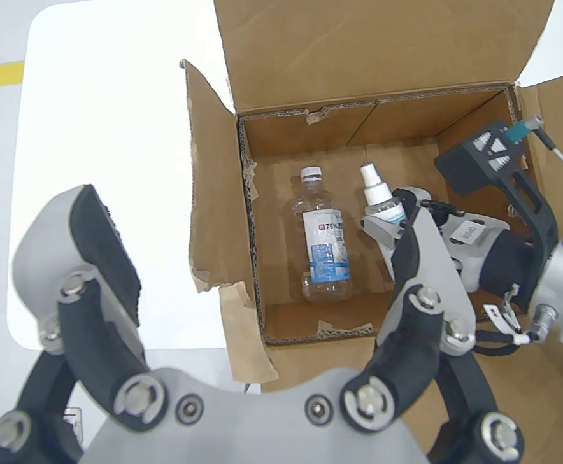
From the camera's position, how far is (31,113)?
1.481 ft

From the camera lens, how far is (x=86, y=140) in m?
0.454

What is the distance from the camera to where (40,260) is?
0.268 ft

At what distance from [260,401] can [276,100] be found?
29.2 centimetres

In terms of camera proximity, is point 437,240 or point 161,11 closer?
point 437,240

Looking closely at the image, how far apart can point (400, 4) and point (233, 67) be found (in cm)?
15.1

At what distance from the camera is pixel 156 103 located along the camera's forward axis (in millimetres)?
460

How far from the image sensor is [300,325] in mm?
343

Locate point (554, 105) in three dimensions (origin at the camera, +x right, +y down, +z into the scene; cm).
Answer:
(27.9, -12.7, 30.2)

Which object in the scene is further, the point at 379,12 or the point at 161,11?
the point at 161,11

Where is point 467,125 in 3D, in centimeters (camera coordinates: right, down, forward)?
(24.4, -14.0, 39.7)

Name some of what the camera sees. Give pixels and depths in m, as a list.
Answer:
- open cardboard box [388,21]: 0.244 m
- blue label [324,251]: 0.400 m
- white-capped spray bottle [378,194]: 0.348 m

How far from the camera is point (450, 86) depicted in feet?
1.030

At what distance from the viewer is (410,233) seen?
0.376 ft

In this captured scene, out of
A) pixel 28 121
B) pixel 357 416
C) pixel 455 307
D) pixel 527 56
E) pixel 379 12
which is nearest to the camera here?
pixel 357 416

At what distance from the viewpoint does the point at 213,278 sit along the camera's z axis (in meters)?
0.211

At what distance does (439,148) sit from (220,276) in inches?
16.14

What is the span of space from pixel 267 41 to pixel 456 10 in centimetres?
16.7
